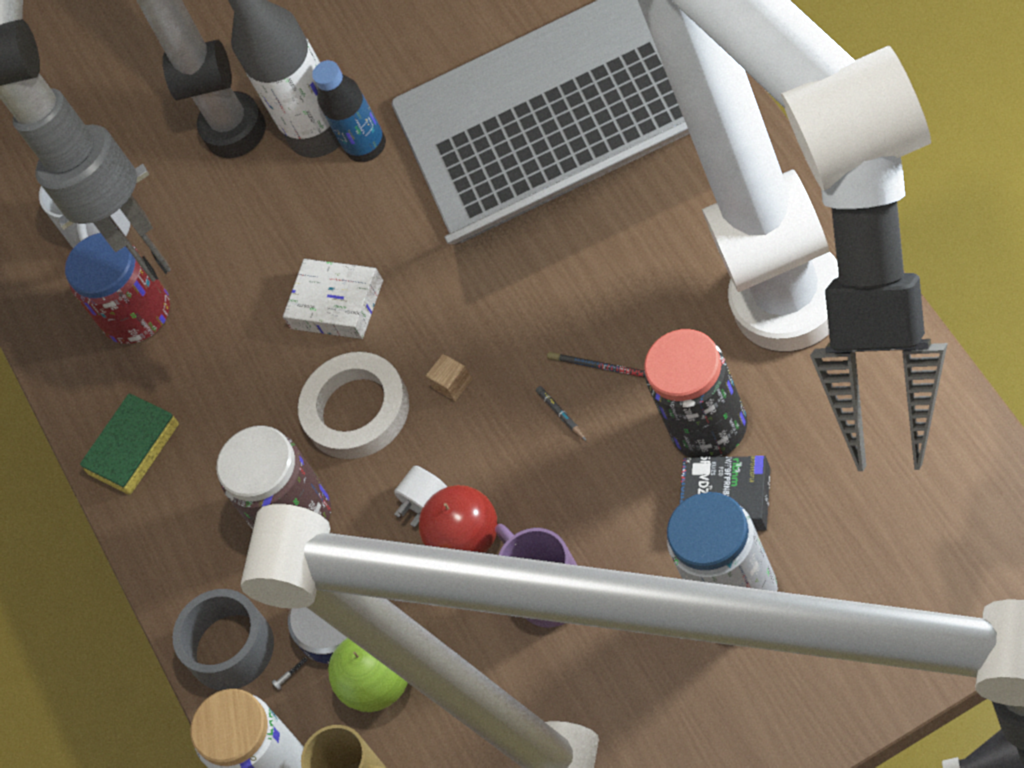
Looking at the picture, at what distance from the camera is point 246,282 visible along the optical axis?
10.138 feet

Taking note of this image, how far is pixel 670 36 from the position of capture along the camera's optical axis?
2533 mm

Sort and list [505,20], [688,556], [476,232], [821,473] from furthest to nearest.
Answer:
[505,20]
[476,232]
[821,473]
[688,556]

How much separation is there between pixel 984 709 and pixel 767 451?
68.9 cm

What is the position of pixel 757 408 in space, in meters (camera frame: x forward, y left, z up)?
(2.847, -0.250, -0.025)

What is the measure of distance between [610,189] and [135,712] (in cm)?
107.6

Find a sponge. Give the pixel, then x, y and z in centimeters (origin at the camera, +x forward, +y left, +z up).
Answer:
[129,443], at (299.8, 41.1, -6.4)

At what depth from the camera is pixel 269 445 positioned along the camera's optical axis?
282.7 cm

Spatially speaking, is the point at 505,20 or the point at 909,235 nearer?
the point at 505,20

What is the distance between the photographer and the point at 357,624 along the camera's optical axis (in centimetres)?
222.8

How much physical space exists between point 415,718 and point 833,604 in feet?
2.52

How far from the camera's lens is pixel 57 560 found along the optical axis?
3791mm

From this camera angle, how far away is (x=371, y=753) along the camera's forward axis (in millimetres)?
2693

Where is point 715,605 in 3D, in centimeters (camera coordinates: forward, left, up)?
(211.4, -15.4, -16.8)

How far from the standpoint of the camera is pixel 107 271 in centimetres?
300.3

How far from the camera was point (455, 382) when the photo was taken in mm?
2927

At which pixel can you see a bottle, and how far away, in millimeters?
(348, 113), 3048 millimeters

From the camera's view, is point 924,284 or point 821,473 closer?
point 821,473

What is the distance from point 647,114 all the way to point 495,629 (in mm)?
613
